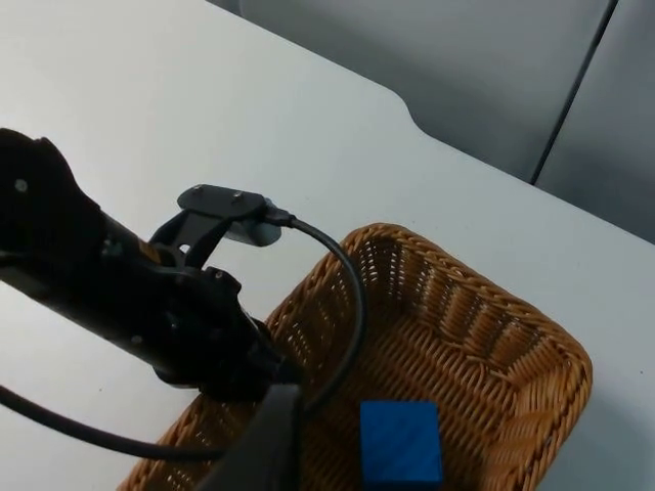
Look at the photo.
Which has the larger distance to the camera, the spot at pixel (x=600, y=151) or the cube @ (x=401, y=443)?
The spot at pixel (x=600, y=151).
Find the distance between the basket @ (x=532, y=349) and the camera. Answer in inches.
16.2 inches.
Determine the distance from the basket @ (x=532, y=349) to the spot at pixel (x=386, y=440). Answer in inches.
4.7 inches.
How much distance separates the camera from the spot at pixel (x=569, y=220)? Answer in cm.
52.1 centimetres.
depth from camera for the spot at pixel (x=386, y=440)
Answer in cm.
36.7 centimetres.
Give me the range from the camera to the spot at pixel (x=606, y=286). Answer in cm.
49.1 centimetres.
